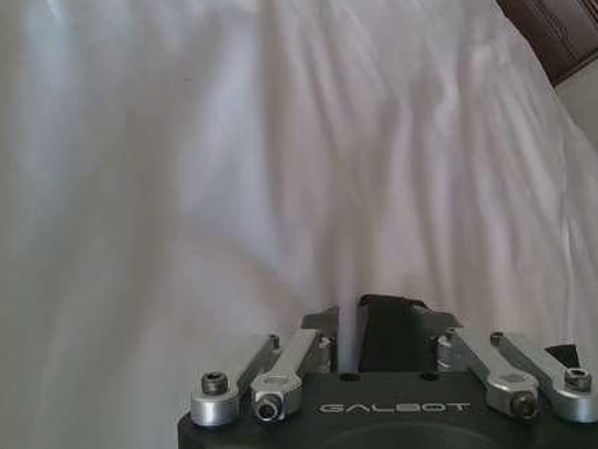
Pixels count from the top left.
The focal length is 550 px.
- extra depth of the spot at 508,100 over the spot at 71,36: 58 centimeters
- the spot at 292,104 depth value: 28 centimeters
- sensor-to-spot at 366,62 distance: 40 centimeters
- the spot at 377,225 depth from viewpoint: 30 centimeters
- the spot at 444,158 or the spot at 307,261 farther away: The spot at 444,158
